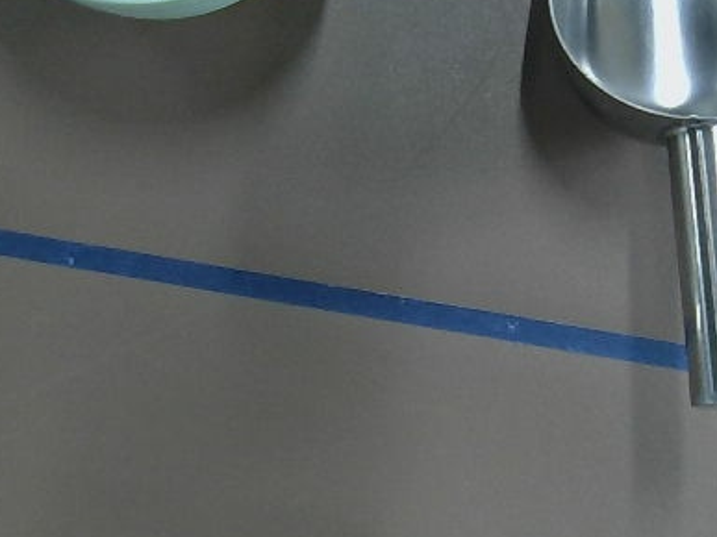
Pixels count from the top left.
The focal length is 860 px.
What's the z-distance of the point at (x=26, y=321) from the camera (centimetres)? Round it. Digits only. 33
What's the z-distance of the point at (x=460, y=82) from the camera (centimetres)? Round it. Digits only. 34
What's the z-distance of the point at (x=504, y=534) from the camera (centimetres)? Round it. Digits only. 31
What's the z-distance of the point at (x=145, y=108) from the camera (centimetres)? Round it. Digits only. 34
What's the z-distance of the point at (x=606, y=74) from the camera (centimetres)? Round it. Digits only. 30
What's the z-distance of the point at (x=158, y=128) from the camera (centimetres)? Round it. Digits only. 34
What depth would a depth sensor at the camera report for the point at (x=249, y=221) (centimetres)? Round it. Digits only. 33
Let me check the distance from the point at (x=460, y=82) to the point at (x=26, y=321). [centimetres] Round it. Digits only. 19
